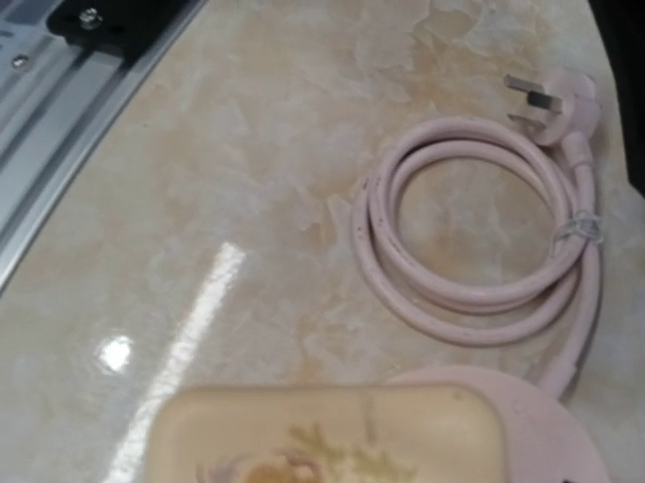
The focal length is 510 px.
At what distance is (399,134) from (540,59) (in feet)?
0.31

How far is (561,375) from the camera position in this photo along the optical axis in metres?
0.18

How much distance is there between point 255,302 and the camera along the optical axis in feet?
0.65

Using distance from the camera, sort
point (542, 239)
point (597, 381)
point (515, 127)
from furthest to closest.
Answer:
point (515, 127) > point (542, 239) > point (597, 381)

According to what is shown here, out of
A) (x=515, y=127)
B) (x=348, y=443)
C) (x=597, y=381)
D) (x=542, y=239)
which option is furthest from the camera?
(x=515, y=127)

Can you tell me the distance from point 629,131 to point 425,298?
96 millimetres

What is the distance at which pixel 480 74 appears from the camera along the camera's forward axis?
246 mm

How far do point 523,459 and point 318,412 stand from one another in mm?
106

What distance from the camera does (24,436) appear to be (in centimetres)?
17.8

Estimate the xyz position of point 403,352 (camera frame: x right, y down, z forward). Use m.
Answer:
(0.032, 0.042, 0.189)

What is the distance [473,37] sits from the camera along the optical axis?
0.26m

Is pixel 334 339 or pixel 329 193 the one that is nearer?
pixel 334 339

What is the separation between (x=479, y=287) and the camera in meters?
0.20

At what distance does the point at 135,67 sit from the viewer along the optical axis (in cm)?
25.5

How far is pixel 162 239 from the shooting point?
0.21m

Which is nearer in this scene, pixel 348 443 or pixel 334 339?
pixel 348 443

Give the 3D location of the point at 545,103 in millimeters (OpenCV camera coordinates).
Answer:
(100, -61, 211)

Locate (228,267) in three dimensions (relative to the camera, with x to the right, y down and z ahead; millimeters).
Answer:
(-36, 10, 206)

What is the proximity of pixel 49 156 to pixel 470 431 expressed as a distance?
0.23 metres

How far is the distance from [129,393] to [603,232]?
207 mm

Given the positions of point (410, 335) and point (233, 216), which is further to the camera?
point (233, 216)

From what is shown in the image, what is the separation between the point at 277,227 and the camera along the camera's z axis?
213 millimetres

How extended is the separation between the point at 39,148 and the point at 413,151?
182mm
